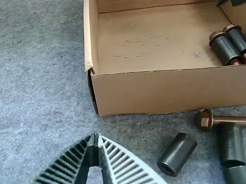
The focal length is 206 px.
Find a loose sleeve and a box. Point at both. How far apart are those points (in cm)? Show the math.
Loose sleeve: at (177, 154), depth ≈ 16.7 cm
Box: at (156, 90), depth ≈ 17.3 cm
Gap in the image plane ≈ 5.4 cm
Depth gap = 17.3 − 16.7 = 0.6 cm
Distance = √(gap in the image plane² + depth gap²) = √(5.4² + 0.6²) = 5.4 cm
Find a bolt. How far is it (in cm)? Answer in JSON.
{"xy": [224, 119], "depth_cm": 18.6}
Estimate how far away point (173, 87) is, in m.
0.171
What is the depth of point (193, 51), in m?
0.253
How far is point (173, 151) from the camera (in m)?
0.169
